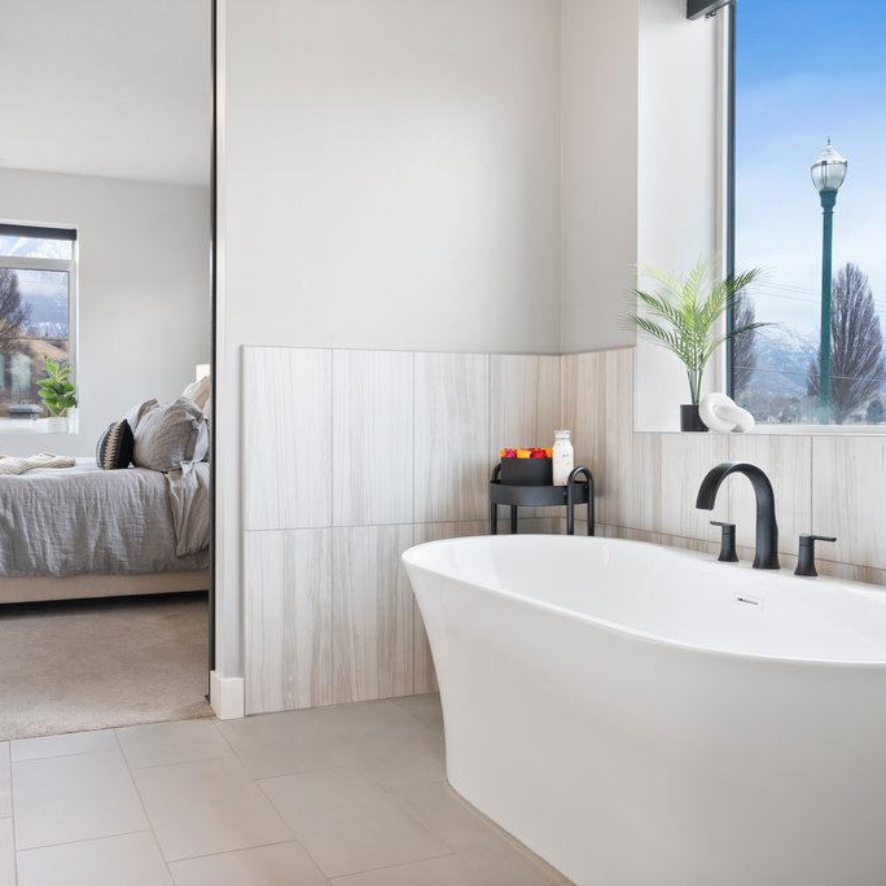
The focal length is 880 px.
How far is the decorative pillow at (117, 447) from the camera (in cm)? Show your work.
Edge pixels: (115, 422), (115, 469)
Physical size ≈ 24.6 cm
Size in the image = 469 - 422 = 47 px
Distance from the camera = focal length · physical size / size in the image = 880 · 24.6 / 47 = 460.6 cm
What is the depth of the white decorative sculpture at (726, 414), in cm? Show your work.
Edge pixels: (699, 415), (752, 415)
Physical size ≈ 15.3 cm
Size in the image = 752 - 699 = 53 px
Distance from the camera = focal length · physical size / size in the image = 880 · 15.3 / 53 = 254.0 cm
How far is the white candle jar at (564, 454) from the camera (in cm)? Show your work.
Edge pixels: (562, 429), (563, 485)
Physical size ≈ 18.6 cm
Size in the image = √((563 - 562)² + (485 - 429)²) = 56 px
Distance from the camera = focal length · physical size / size in the image = 880 · 18.6 / 56 = 292.3 cm
